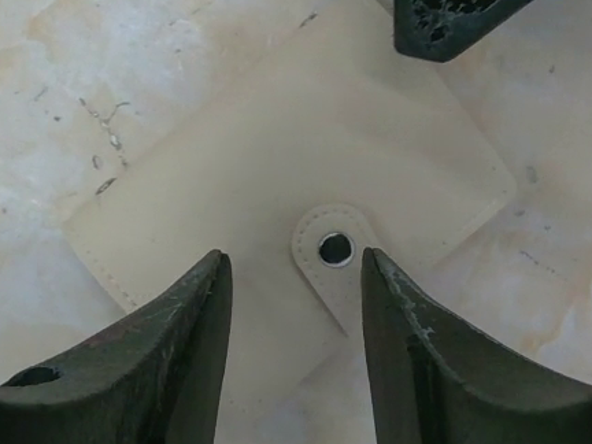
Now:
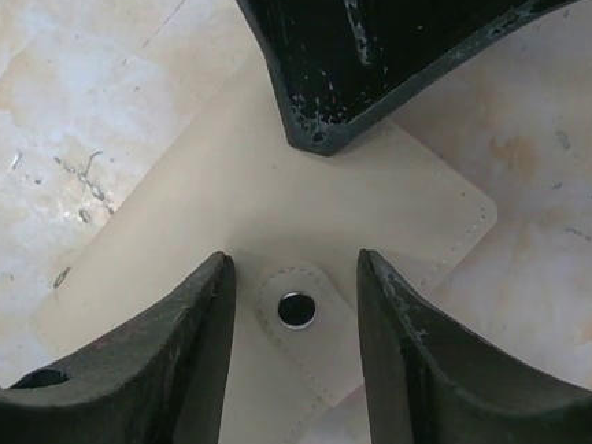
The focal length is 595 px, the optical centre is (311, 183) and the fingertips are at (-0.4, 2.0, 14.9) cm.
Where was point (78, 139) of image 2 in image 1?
[108, 86]
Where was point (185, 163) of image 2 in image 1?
[218, 128]
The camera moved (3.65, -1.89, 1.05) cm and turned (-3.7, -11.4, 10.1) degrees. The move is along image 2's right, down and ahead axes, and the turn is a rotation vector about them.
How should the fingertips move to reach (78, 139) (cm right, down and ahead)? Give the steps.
Match in image 1: (108, 86)
Lens distortion: small
Corrected for the turn = (108, 86) rotated by (3.7, 11.4, -10.1) degrees = (215, 78)
Parallax in x = 215 − 78 = 137 px
Pixels from centre = 215 − 311 = -96 px
Depth = (focal length × move right − pixels from centre × move ahead) / parallax = (595 × 3.65 − (-96) × 1.05) / 137 = (2171.75 − (-100.8)) / 137 = 2272.55 / 137 = 16.6 cm
Right of the camera = (x − centre x) × depth / focal length = (78 − 311) × 16.6 / 595 = -6.5 cm
Down from the camera = (y − centre y) × depth / focal length = (139 − 183) × 16.6 / 595 = -1.2 cm
From the fingertips = (right, down, depth) − fingertips = (-6.5, -1.2, 16.6) − (-0.4, 2.0, 14.9) = (-6.1, -3.2, 1.7) cm
If I closed now, would that point be between the fingertips? no
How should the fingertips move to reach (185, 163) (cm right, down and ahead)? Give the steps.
Match in image 1: (218, 128)
Lens distortion: small
Corrected for the turn = (218, 128) rotated by (3.7, 11.4, -10.1) degrees = (325, 97)
Parallax in x = 325 − 185 = 140 px
Pixels from centre = 325 − 311 = 14 px
Depth = (focal length × move right − pixels from centre × move ahead) / parallax = (595 × 3.65 − 14 × 1.05) / 140 = (2171.75 − 14.7) / 140 = 2157.05 / 140 = 15.4 cm
Right of the camera = (x − centre x) × depth / focal length = (185 − 311) × 15.4 / 595 = -3.3 cm
Down from the camera = (y − centre y) × depth / focal length = (163 − 183) × 15.4 / 595 = -0.5 cm
From the fingertips = (right, down, depth) − fingertips = (-3.3, -0.5, 15.4) − (-0.4, 2.0, 14.9) = (-2.9, -2.5, 0.5) cm
If I closed now, would that point be between the fingertips? no
